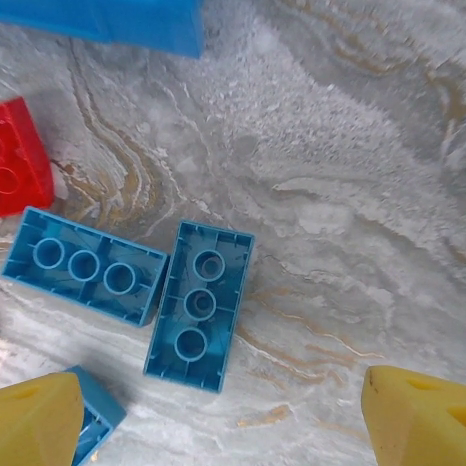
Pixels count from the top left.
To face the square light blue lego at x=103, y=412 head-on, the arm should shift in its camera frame down.
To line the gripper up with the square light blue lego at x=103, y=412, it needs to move 4.6 cm to the left.
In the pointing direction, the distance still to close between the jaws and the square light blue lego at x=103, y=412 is 4.2 cm.
